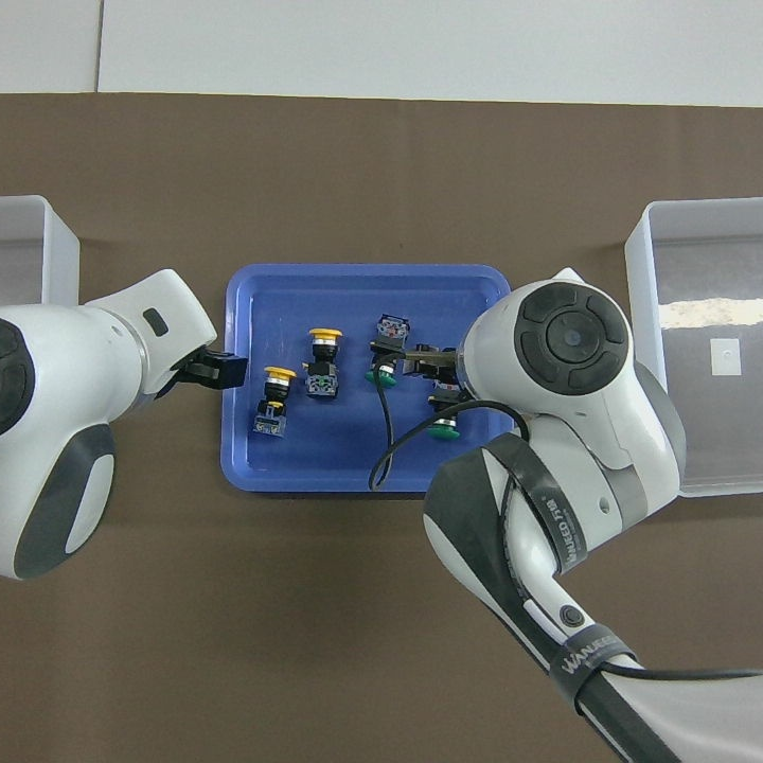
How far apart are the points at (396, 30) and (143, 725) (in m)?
0.904
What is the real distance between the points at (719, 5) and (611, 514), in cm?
81.6
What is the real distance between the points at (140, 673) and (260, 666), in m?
0.136
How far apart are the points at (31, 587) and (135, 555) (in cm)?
12.0
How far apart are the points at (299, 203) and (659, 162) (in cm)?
46.1
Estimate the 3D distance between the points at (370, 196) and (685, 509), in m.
0.540
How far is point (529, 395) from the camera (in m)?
0.452
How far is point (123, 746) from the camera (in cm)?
81.9
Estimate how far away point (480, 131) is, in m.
0.927
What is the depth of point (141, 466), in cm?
85.9
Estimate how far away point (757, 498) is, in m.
0.864
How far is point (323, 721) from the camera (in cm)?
82.5
